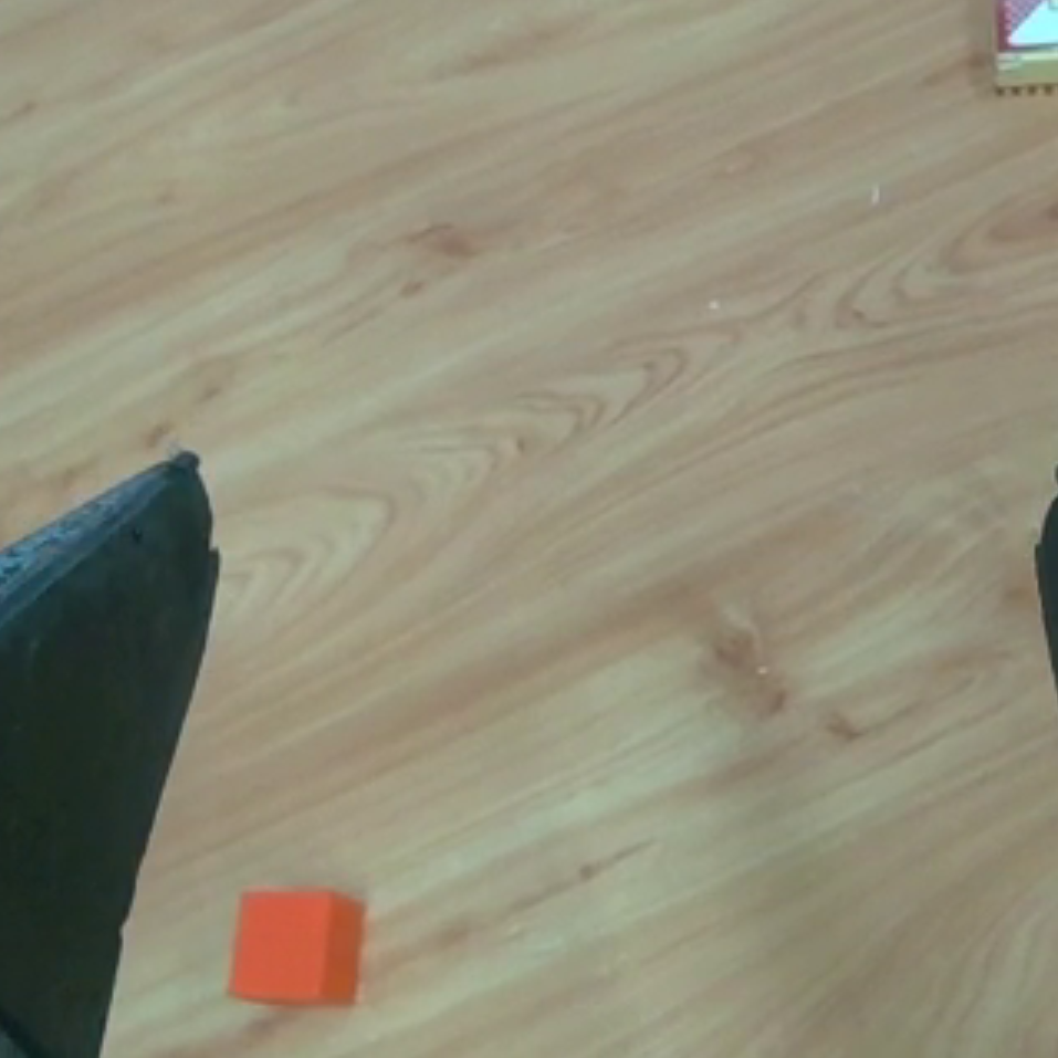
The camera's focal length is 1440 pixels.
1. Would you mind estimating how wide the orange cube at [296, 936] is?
3.1 cm
